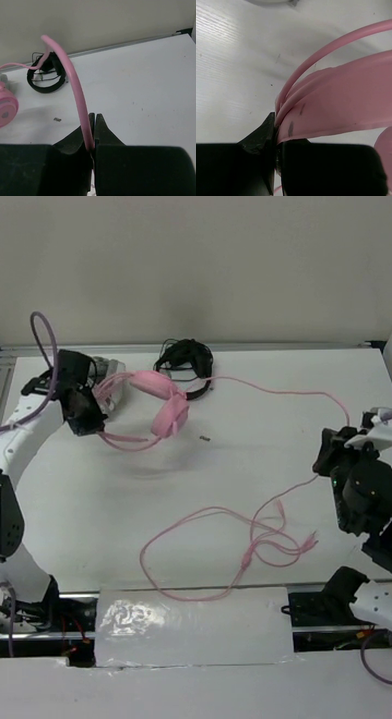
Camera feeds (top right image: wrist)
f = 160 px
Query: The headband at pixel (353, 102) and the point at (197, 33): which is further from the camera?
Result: The point at (197, 33).
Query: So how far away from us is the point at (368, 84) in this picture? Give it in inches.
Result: About 3.2 inches.
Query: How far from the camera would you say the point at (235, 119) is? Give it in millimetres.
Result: About 270 millimetres.
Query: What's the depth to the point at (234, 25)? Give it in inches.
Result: About 8.5 inches.
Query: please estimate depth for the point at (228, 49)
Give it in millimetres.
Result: About 226 millimetres.
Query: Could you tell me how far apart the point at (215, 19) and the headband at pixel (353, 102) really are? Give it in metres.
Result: About 0.213 metres.
